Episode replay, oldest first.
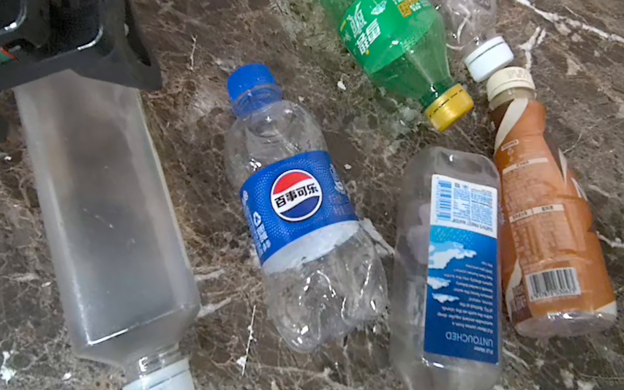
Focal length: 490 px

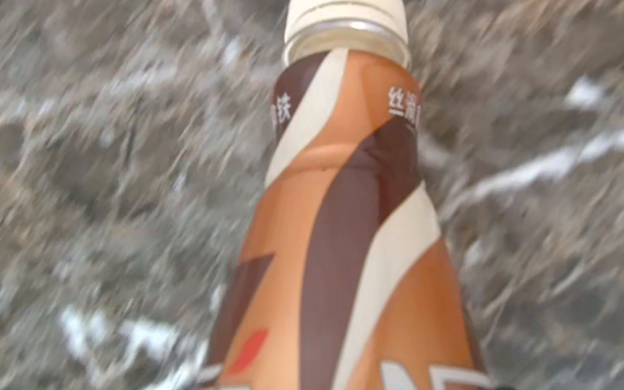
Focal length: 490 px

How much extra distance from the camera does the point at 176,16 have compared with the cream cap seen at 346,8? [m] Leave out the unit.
0.06
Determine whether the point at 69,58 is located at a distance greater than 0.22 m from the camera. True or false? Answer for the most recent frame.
false
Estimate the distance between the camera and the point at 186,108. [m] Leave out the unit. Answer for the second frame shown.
0.16
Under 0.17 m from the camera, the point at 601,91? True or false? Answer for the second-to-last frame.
false
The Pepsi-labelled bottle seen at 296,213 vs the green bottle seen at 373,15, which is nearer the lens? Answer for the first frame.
Pepsi-labelled bottle
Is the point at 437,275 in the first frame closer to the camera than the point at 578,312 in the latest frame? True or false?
false
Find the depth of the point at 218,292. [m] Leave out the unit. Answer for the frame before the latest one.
0.30
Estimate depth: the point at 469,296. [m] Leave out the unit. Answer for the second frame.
0.15
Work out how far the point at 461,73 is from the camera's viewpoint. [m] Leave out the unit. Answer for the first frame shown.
0.36
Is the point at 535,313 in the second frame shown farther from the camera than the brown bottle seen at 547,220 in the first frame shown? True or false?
false
